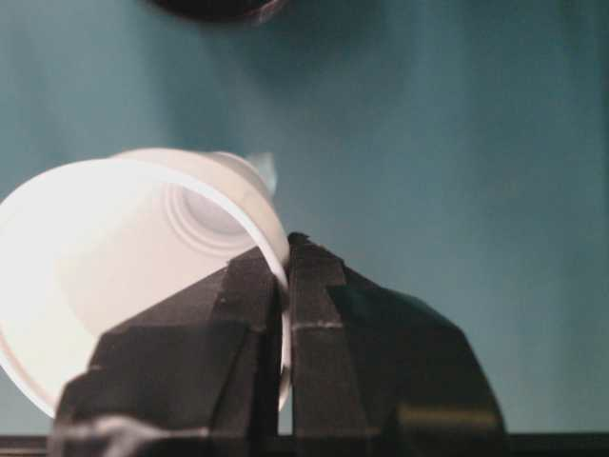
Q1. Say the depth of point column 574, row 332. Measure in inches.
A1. 11.7 in

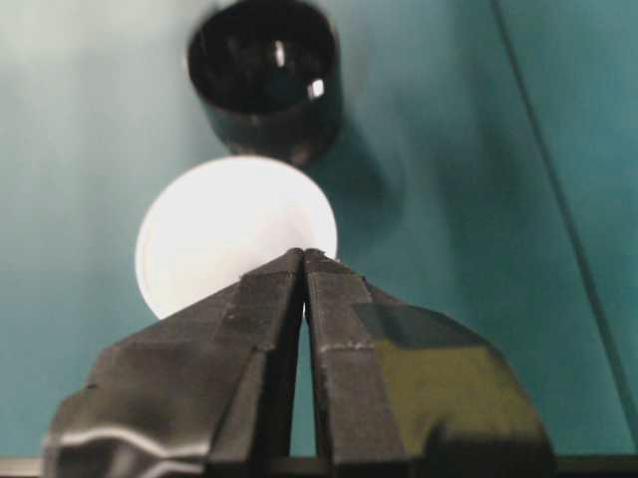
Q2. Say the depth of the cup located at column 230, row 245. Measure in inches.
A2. 11.4 in

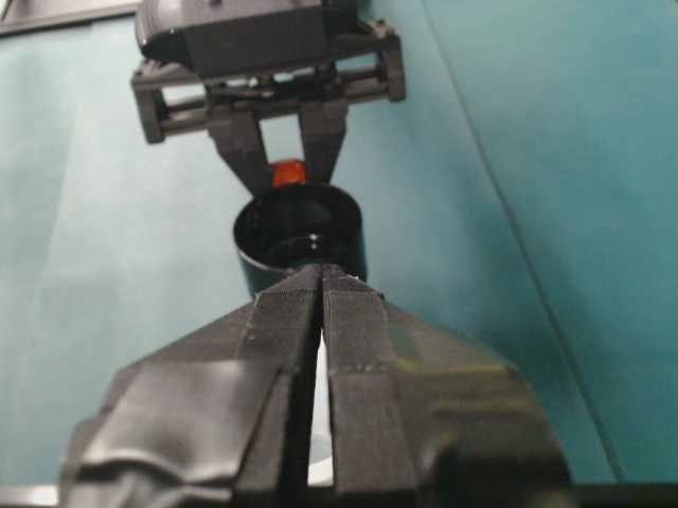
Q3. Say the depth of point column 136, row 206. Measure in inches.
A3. 21.3 in

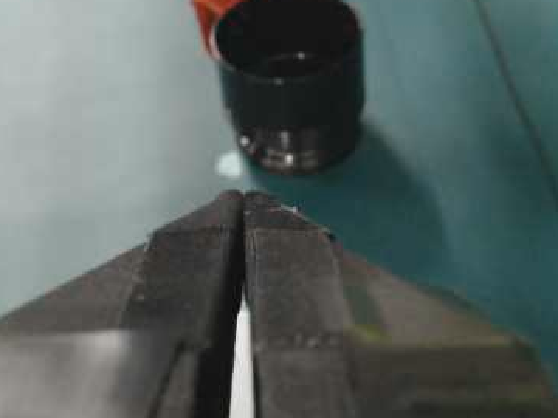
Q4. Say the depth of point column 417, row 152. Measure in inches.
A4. 19.8 in

